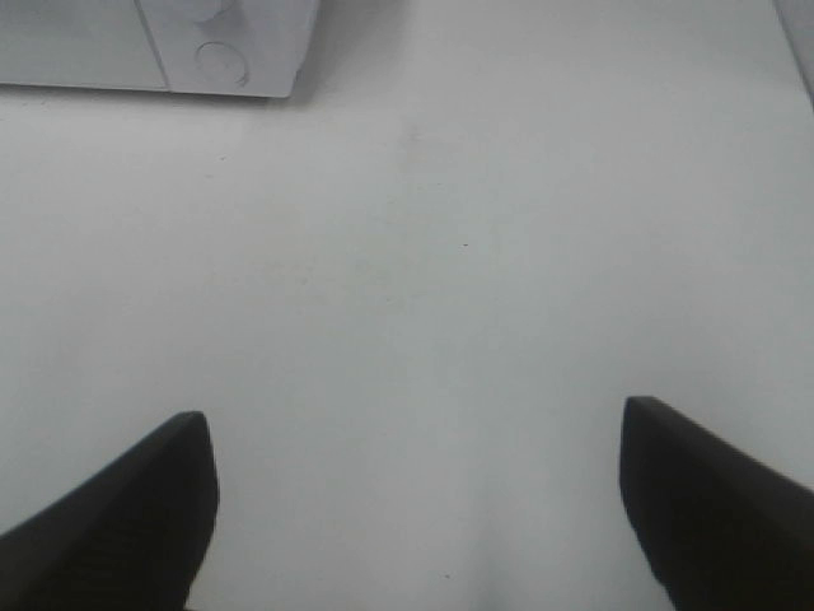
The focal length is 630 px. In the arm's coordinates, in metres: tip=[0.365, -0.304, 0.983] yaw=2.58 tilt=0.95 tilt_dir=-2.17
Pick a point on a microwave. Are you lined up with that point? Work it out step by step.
Microwave: at (230, 47)
Where the gripper would land if it went straight down: (372, 607)
Offset right in the picture ≈ -0.106 m
Offset up in the picture ≈ 0.343 m
Picture right, in the arm's axes = (cos(yaw), sin(yaw)) = (cos(2.58), sin(2.58)) = (-0.846, 0.533)
Picture up, in the arm's axes = (-sin(yaw), cos(yaw)) = (-0.533, -0.846)
Move = offset right × picture right + offset up × picture up = -0.106 × (-0.846, 0.533) + 0.343 × (-0.533, -0.846) = (-0.093, -0.347) m
New position = tip + move = (0.365, -0.304) + (-0.093, -0.347) = (0.272, -0.651) m
Length of the move = √((-0.093)² + (-0.347)²) = 0.359 m
Lined up (within 0.02 m)? 0.359 ≥ 0.02, so no
